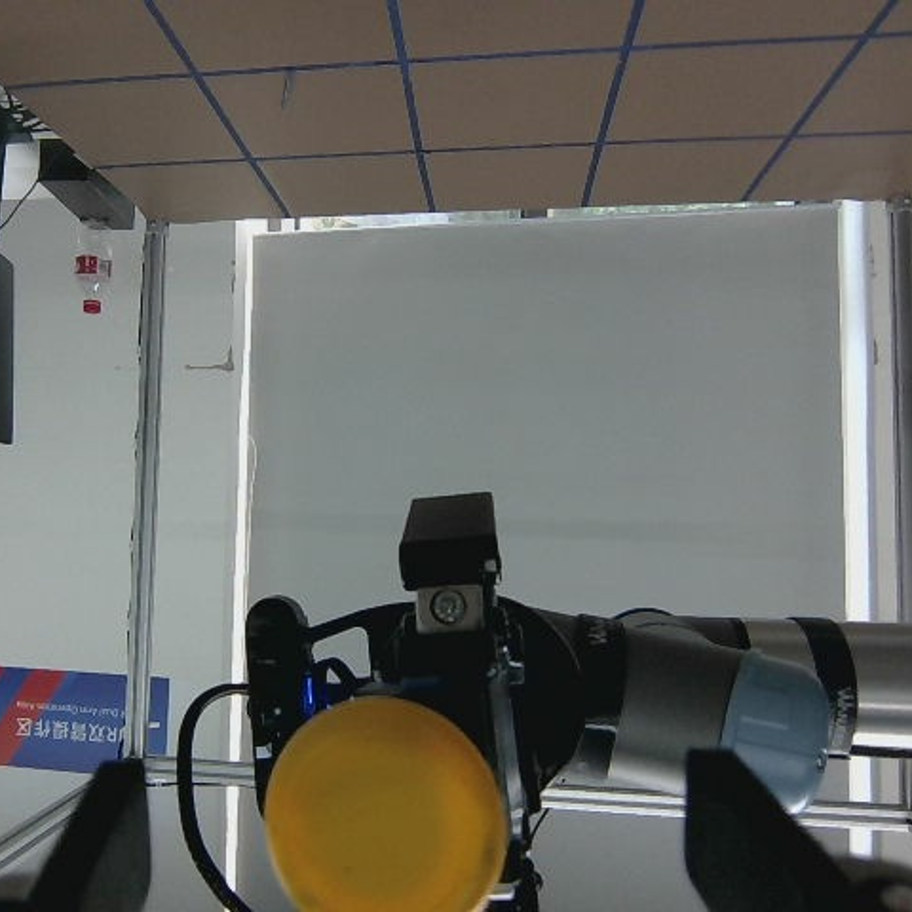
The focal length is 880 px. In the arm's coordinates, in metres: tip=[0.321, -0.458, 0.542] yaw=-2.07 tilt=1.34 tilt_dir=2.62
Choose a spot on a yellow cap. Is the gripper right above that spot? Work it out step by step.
Yellow cap: at (386, 817)
Spot straight below the gripper: above the image
Offset right in the image ≈ -0.006 m
Offset up in the image ≈ 0.036 m, ignoring height (the point only appears below the landing spot because of the viewpoint)
Image right, in the arm's axes = (cos(yaw), sin(yaw)) = (cos(-2.07), sin(-2.07)) = (-0.479, -0.878)
Image up, in the arm's axes = (-sin(yaw), cos(yaw)) = (0.878, -0.479)
Move = offset right × image right + offset up × image up = -0.006 × (-0.479, -0.878) + 0.036 × (0.878, -0.479) = (0.034, -0.012) m
New position = tip + move = (0.321, -0.458) + (0.034, -0.012) = (0.355, -0.470) m
Length of the move = √(0.034² + (-0.012)²) = 0.036 m
Lined up (within 0.02 m)? 0.036 ≥ 0.02, so no
